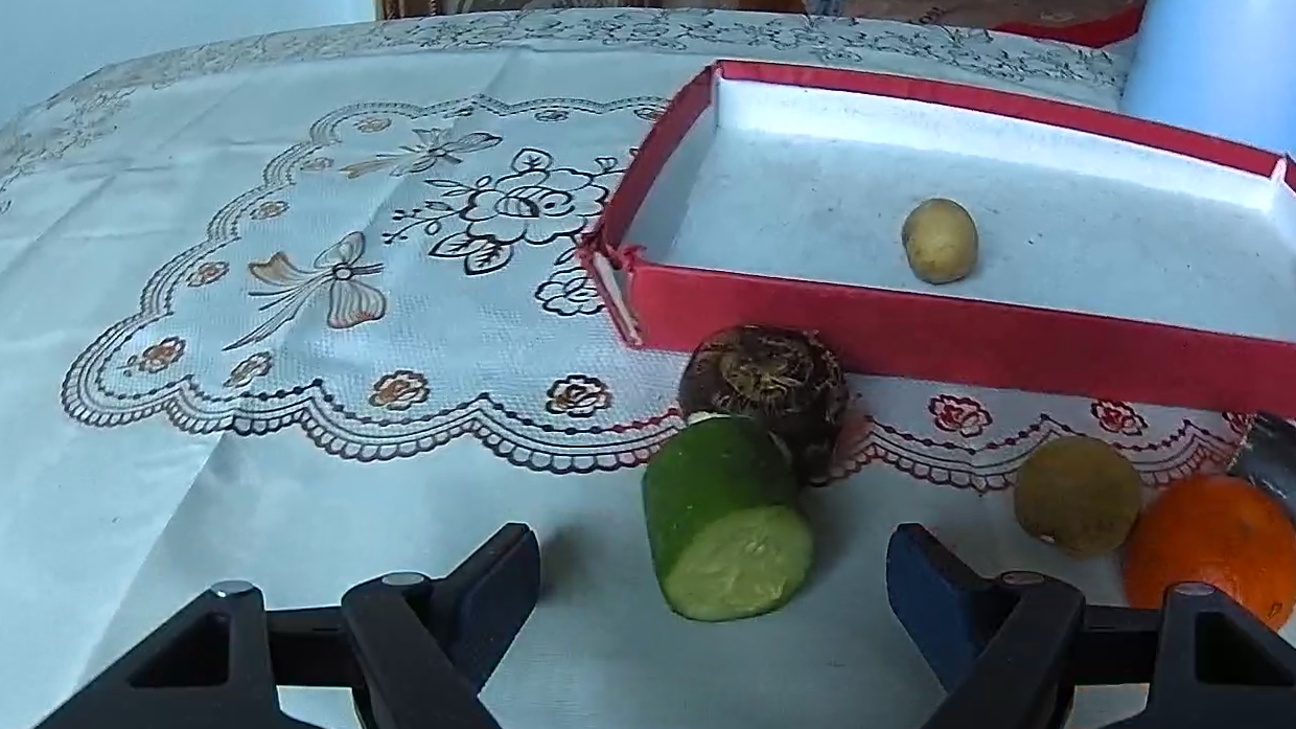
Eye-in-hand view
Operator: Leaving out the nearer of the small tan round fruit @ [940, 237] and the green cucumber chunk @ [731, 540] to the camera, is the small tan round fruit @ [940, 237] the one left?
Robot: Yes.
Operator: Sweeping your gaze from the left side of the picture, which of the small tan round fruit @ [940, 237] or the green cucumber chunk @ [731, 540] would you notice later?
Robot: The small tan round fruit.
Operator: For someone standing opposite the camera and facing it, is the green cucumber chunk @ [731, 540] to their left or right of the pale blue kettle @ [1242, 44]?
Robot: Right.
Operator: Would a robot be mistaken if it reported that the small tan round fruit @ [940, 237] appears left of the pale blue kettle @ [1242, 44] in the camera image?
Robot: No.
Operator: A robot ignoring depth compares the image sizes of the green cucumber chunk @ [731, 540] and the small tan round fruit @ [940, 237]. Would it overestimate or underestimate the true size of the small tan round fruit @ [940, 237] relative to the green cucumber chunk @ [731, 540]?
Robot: Underestimate.
